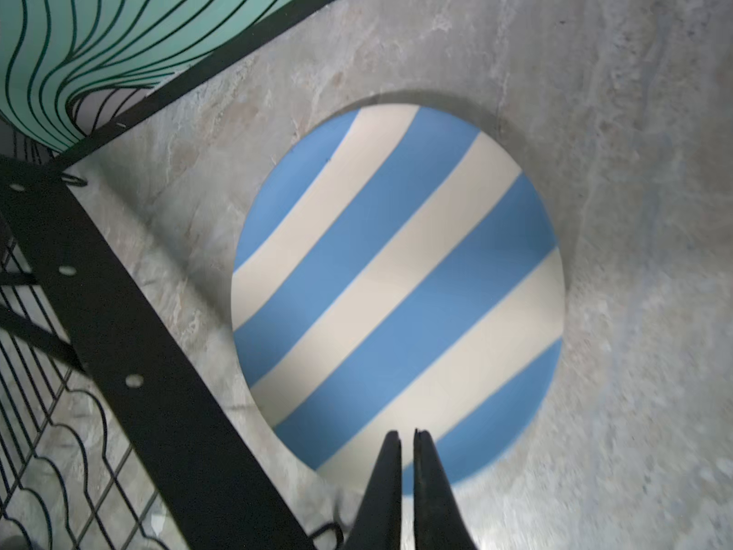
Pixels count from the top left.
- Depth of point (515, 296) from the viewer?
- 5.5 inches
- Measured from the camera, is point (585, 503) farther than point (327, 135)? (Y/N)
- N
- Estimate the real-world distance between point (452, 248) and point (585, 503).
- 5.0 inches
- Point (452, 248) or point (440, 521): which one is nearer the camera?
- point (440, 521)
